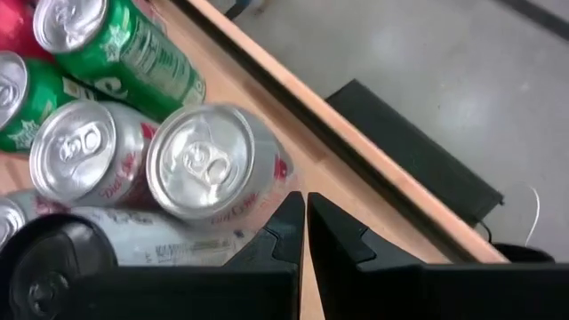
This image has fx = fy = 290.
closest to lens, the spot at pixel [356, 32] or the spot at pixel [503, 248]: The spot at pixel [503, 248].
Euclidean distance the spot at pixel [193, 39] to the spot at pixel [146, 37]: 331 mm.
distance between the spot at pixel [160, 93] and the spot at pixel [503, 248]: 415 mm.
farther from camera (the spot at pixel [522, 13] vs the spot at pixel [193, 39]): The spot at pixel [522, 13].
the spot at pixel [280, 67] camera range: 434 mm.
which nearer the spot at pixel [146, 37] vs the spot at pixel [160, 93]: The spot at pixel [146, 37].
